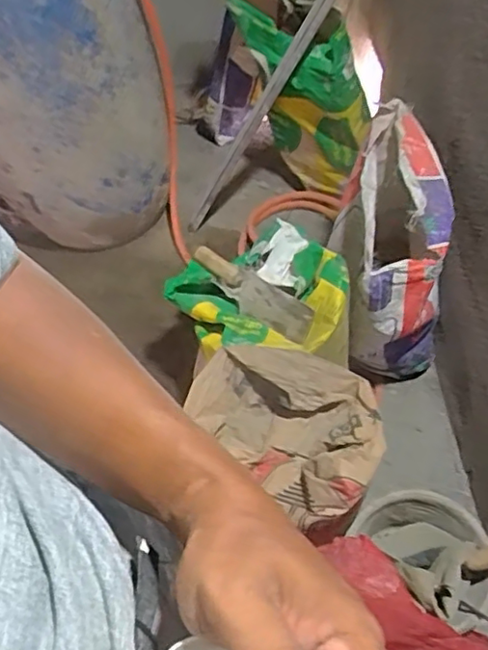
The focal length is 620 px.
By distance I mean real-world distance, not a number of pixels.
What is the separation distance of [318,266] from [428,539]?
0.53 metres

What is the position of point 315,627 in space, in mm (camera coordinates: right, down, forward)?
(27, 115, 230)

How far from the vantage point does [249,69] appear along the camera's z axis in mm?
1563

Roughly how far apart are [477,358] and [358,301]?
236mm

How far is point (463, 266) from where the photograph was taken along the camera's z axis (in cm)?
114.7

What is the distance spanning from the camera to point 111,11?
119.1cm

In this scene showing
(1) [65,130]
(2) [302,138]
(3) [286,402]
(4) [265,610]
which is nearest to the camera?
(4) [265,610]

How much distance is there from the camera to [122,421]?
0.31 meters

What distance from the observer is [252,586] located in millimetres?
227

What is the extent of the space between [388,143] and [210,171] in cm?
78.1

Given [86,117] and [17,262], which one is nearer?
[17,262]

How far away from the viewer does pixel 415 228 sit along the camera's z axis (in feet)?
3.36

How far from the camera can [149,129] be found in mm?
1391

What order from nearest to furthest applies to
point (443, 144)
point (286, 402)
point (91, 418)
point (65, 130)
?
point (91, 418) < point (286, 402) < point (443, 144) < point (65, 130)

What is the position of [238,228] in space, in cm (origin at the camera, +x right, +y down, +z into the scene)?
(-1.4, -25.5, 168.0)

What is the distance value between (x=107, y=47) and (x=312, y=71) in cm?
39.8

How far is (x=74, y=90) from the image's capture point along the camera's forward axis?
121.6cm

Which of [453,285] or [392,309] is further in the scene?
[453,285]

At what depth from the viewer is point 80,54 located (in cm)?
118.8

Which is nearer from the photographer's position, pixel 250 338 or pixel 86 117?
pixel 250 338

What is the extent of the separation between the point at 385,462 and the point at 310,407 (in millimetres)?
437

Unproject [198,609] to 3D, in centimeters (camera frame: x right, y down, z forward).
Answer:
(-1.7, 10.8, 23.2)

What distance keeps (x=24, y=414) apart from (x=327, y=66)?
1.12 meters
